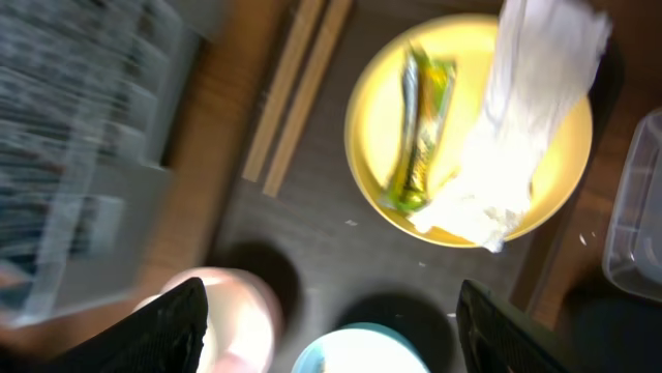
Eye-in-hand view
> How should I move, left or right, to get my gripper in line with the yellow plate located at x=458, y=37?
Right
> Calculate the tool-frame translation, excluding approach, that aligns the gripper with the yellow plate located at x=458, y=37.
Right by 10.6cm, then up by 6.7cm
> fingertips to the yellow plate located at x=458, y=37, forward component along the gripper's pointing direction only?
Roughly 23.0cm
